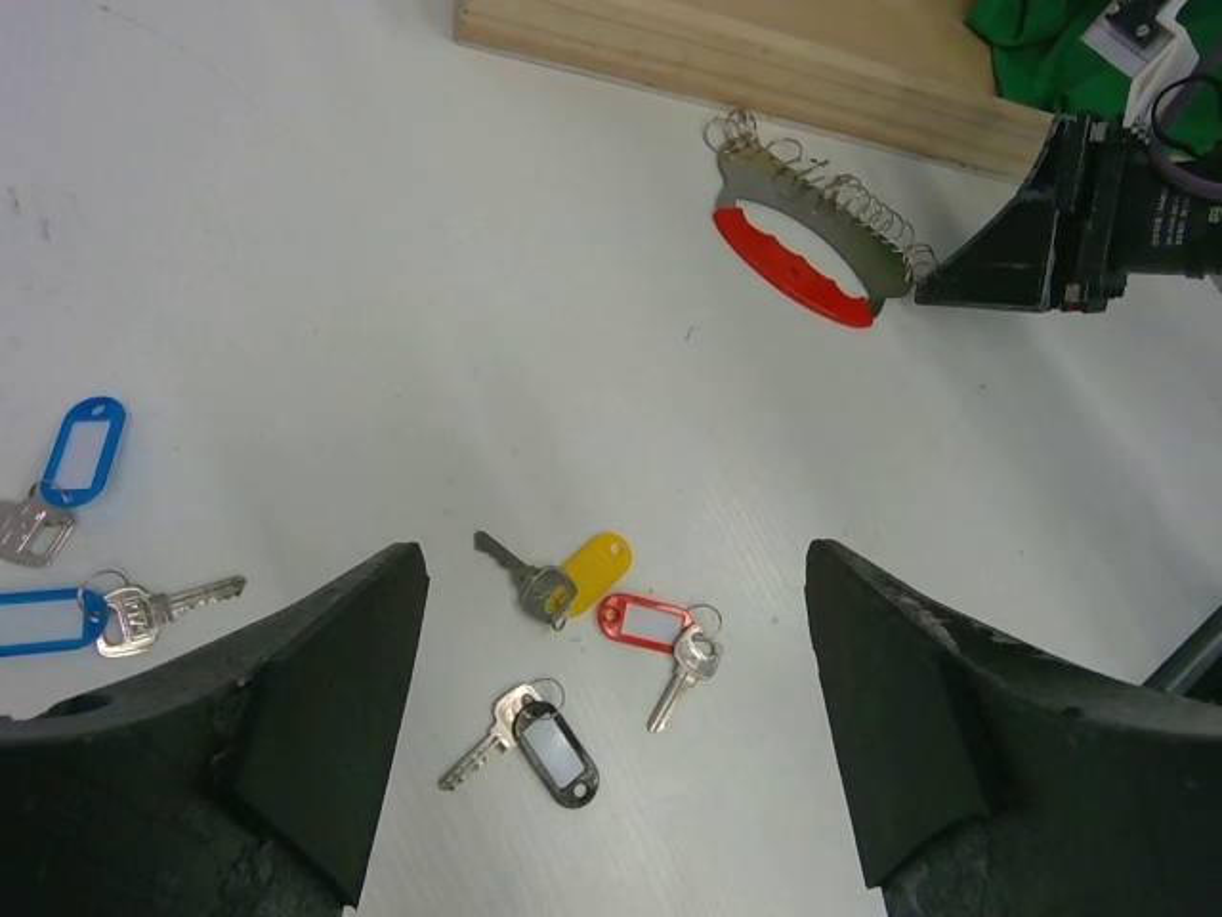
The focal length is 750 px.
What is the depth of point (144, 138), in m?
0.33
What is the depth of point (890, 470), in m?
0.43
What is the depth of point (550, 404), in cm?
36.5
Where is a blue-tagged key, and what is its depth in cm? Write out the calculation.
Pixel: (52, 619)
Opposite edges: (50, 591), (55, 652)
Apparent size = √((55 - 50)² + (652 - 591)²) = 61 px
Physical size ≈ 2.2 cm
Depth = focal length · physical size / apparent size = 750 · 2.2 / 61 = 27.0 cm
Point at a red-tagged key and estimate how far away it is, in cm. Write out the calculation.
Pixel: (642, 621)
Opposite edges: (600, 611), (682, 632)
Apparent size = √((682 - 600)² + (632 - 611)²) = 85 px
Physical size ≈ 4.1 cm
Depth = focal length · physical size / apparent size = 750 · 4.1 / 85 = 36.2 cm
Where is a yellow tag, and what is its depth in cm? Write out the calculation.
Pixel: (600, 564)
Opposite edges: (575, 553), (609, 592)
Apparent size = √((609 - 575)² + (592 - 553)²) = 52 px
Physical size ≈ 2.4 cm
Depth = focal length · physical size / apparent size = 750 · 2.4 / 52 = 34.6 cm
